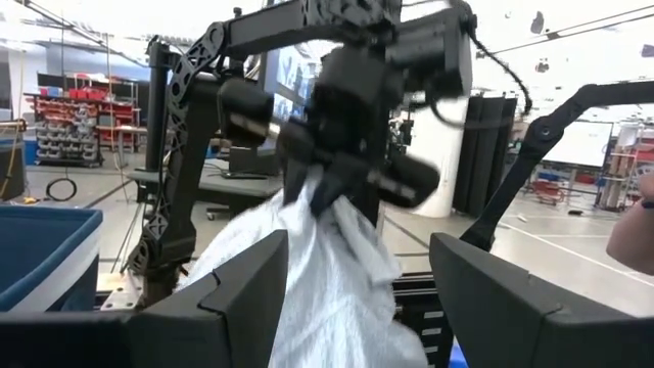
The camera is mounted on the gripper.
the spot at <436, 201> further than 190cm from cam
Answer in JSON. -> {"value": true}
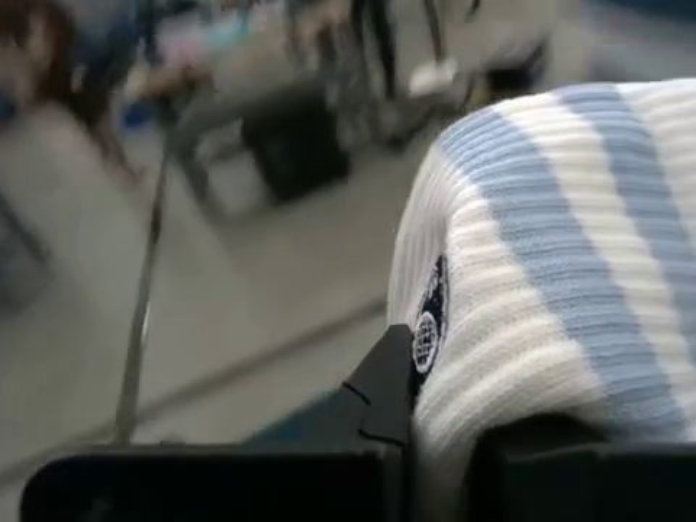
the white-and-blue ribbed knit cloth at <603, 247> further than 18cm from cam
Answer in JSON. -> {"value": false}
